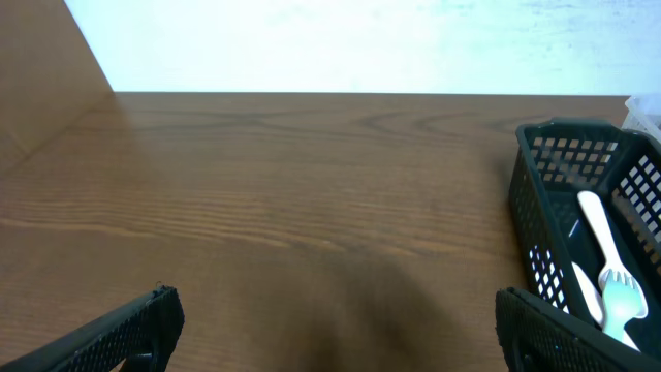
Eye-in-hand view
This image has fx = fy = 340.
Question: Under 500 mm from my fingertips to the fork at column 623, row 301?
Answer: yes

Question: Under 590 mm from my fingertips to the black container at column 579, row 155?
Answer: yes

